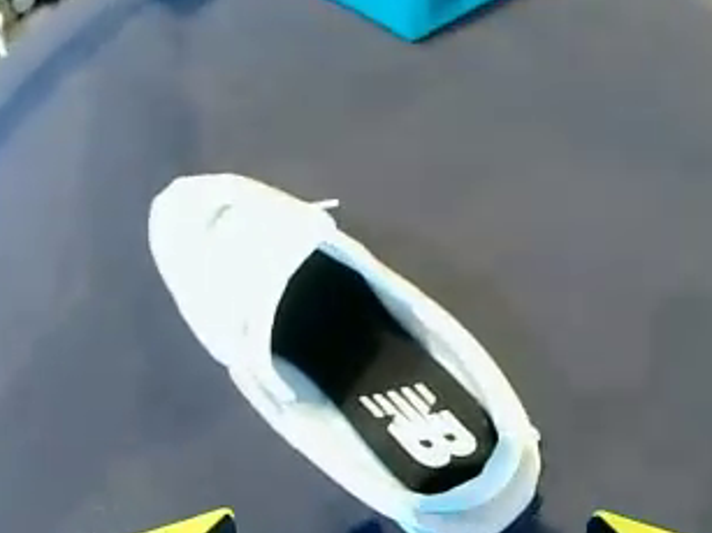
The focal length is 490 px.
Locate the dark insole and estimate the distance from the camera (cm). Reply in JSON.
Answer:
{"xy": [383, 390], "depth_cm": 25.1}

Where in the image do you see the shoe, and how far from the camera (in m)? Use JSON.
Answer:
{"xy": [335, 367], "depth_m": 0.259}

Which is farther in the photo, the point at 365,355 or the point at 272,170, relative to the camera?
the point at 272,170

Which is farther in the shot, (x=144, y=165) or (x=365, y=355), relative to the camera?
(x=144, y=165)

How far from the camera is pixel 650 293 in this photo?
28.4cm

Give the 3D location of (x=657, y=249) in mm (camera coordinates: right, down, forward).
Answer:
(209, -19, 295)

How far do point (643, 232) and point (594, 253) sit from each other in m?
0.045

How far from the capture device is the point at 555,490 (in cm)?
24.5

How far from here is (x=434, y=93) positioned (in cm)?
37.7

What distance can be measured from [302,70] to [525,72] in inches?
7.52

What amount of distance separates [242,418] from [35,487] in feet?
0.655

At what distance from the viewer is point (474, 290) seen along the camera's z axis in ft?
0.997

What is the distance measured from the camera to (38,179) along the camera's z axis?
428 mm

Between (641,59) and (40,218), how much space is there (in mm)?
583

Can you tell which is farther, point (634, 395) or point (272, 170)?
point (272, 170)

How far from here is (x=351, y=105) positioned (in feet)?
1.258

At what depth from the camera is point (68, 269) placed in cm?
37.0

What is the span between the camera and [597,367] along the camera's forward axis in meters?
0.270

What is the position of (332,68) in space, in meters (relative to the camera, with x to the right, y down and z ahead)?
(-0.024, -0.175, 0.406)
